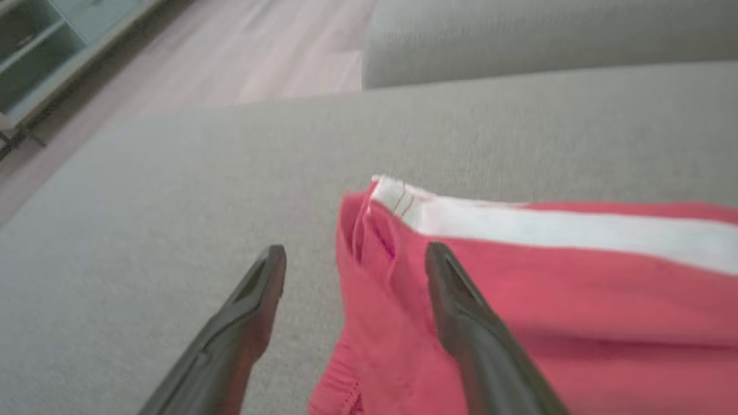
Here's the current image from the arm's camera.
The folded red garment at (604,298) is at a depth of 10 centimeters.
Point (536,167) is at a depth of 20 centimeters.
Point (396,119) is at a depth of 27 centimeters.
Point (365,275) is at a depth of 13 centimeters.
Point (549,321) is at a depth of 10 centimeters.
